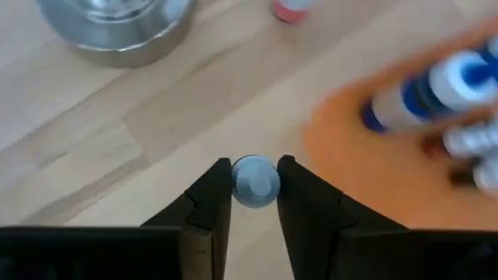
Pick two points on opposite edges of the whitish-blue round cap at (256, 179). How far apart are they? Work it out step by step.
Physical span ~ 1.7 cm
Edge pixels: (256, 155), (256, 208)
Span in pixels = 208 - 155 = 53 px
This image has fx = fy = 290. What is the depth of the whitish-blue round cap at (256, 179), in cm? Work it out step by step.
Depth = focal length * physical span / span in pixels = 290 * 1.7 / 53 = 9.3 cm
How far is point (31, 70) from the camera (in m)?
0.253
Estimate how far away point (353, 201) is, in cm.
7.1
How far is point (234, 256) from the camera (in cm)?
22.9
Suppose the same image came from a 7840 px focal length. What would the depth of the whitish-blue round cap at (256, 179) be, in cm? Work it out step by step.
Depth = focal length * physical span / span in pixels = 7840 * 1.7 / 53 = 251.5 cm
